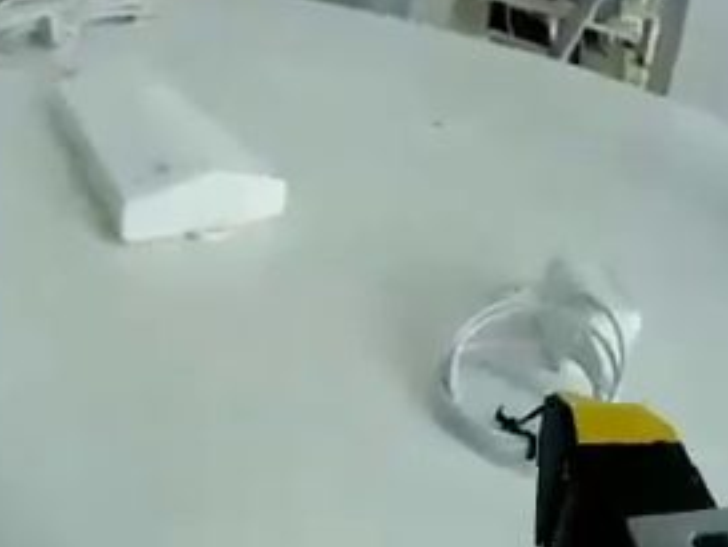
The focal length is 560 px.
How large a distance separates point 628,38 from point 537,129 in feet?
7.191

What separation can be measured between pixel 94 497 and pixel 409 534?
0.322 feet

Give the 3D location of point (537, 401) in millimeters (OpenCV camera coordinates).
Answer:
(75, 55, 229)

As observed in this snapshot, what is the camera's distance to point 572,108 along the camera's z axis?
65.9 cm

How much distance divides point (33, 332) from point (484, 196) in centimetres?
29.4

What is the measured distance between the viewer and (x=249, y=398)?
201mm

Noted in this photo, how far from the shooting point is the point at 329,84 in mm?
545

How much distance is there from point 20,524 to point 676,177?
1.956ft

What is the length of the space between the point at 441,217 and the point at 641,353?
0.148 meters

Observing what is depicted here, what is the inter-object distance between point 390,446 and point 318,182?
19.9 cm

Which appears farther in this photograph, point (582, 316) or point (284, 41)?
point (284, 41)

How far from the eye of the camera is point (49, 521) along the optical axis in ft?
0.452

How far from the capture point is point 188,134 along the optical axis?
30.6cm

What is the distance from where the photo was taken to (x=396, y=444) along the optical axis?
0.199 metres

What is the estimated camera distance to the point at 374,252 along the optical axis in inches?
11.77

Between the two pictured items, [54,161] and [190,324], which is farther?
[54,161]

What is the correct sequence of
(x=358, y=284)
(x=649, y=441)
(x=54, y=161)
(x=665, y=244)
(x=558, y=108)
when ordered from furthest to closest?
(x=558, y=108), (x=665, y=244), (x=54, y=161), (x=358, y=284), (x=649, y=441)

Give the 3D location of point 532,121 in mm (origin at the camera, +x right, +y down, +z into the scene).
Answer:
(184, -151, 568)

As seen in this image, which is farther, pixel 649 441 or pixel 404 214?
pixel 404 214

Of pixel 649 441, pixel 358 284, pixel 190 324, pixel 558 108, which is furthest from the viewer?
pixel 558 108

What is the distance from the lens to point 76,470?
6.10 inches

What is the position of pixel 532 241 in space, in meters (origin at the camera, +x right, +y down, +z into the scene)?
(0.106, -0.016, 0.342)

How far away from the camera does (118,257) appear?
0.247m
